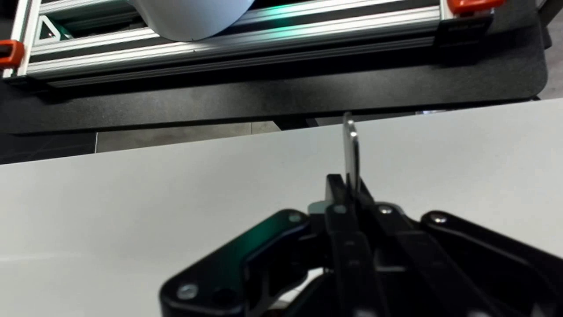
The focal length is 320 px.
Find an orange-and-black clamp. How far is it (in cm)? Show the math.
Pixel: (12, 49)
Endpoints: (12, 39), (12, 68)
Size in pixels = 68 - 39 = 29 px
True size: about 3.2 cm
Depth = focal length * true size / size in pixels = 320 * 3.2 / 29 = 35.3 cm
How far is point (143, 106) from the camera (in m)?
0.36
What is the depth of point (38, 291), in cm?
30.0
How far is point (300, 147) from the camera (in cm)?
25.9
